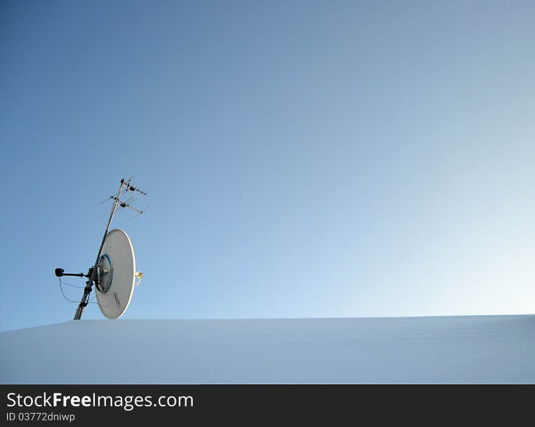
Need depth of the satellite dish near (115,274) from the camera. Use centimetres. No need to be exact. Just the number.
474
